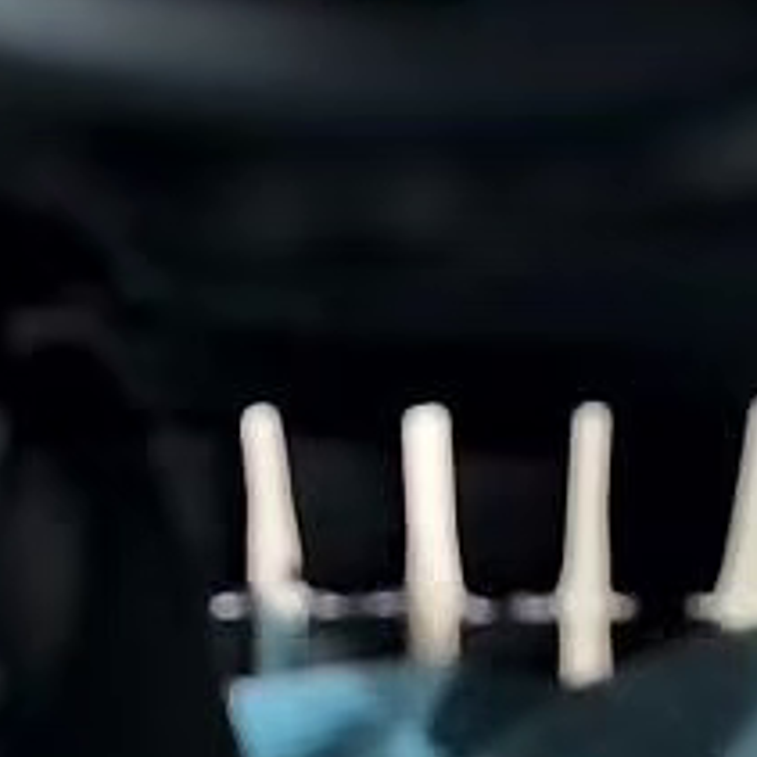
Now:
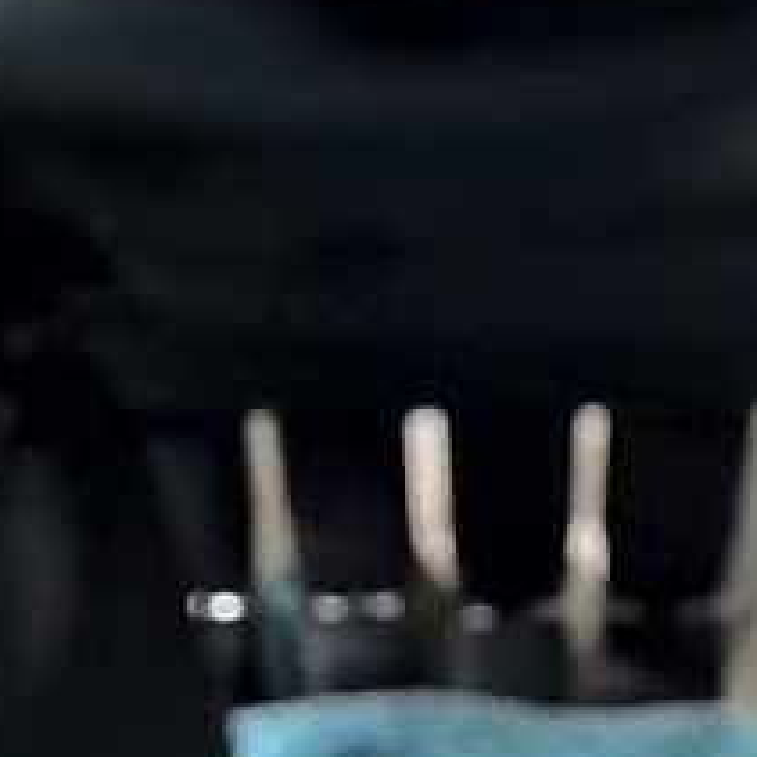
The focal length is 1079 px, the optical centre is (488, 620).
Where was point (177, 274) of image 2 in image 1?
on the gripper
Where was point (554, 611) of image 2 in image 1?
moved
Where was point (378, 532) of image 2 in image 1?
moved
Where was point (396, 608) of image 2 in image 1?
moved
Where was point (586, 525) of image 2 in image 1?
moved
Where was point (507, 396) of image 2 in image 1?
on the gripper
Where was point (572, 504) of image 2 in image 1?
moved
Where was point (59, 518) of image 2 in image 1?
on the gripper
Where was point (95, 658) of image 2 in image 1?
on the gripper
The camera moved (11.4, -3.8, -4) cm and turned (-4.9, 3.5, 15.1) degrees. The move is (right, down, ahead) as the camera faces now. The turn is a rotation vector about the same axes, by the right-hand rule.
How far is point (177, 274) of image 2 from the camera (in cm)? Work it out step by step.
Same point in image 1: it moves with the camera, so can't triangulate
Depth ≈ 5.9 cm
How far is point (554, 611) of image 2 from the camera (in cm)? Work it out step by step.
Same point in image 1: it moved, so can't triangulate
Depth ≈ 12.1 cm
